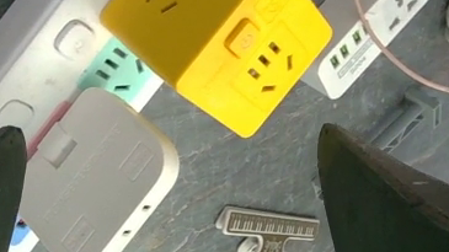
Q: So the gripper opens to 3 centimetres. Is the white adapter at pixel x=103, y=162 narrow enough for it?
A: no
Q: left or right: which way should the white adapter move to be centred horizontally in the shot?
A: right
